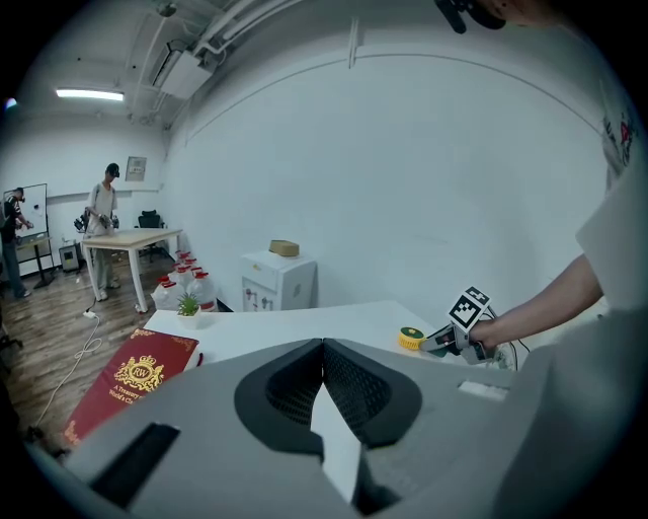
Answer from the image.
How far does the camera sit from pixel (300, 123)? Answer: Around 30 in
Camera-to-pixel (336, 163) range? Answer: Around 28 in
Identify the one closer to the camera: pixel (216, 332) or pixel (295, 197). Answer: Pixel (216, 332)
